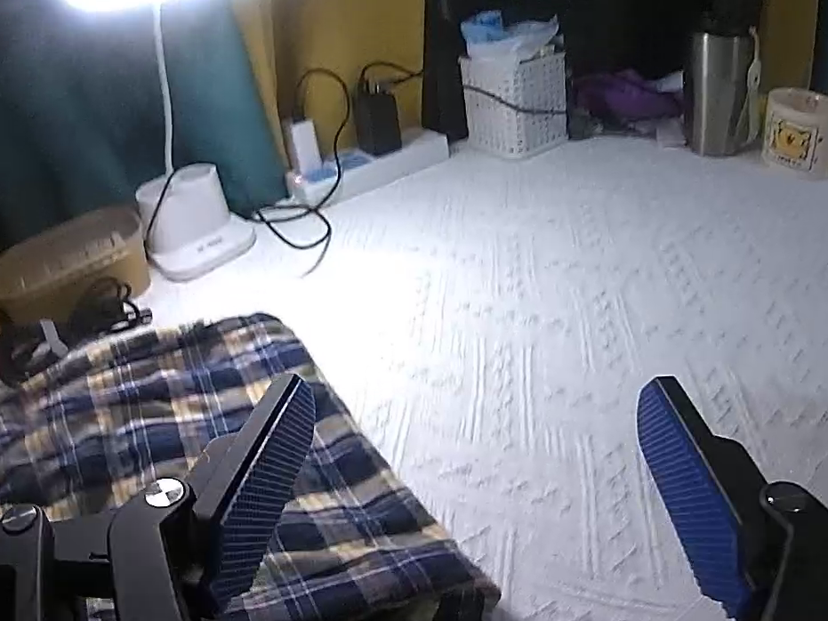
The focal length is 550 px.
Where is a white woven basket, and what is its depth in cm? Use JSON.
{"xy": [512, 134], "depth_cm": 61.2}
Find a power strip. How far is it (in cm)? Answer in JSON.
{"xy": [423, 146], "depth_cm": 62.5}
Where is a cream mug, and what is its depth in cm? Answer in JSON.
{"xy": [803, 122], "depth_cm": 50.2}
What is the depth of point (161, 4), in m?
0.360
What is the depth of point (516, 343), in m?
0.372
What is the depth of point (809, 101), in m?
0.555
